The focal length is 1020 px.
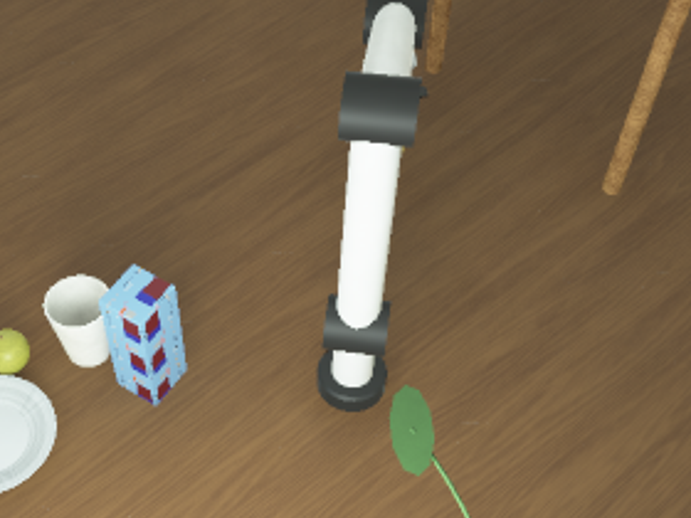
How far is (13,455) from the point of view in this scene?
1.294 metres

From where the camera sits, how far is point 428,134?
5.618 feet

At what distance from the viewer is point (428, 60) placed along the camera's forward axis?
1.793 metres

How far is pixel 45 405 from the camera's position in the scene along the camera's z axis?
1328 mm

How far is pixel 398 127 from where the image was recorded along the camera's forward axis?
1.042 m

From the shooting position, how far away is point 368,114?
1039 millimetres

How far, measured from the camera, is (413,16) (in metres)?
1.333
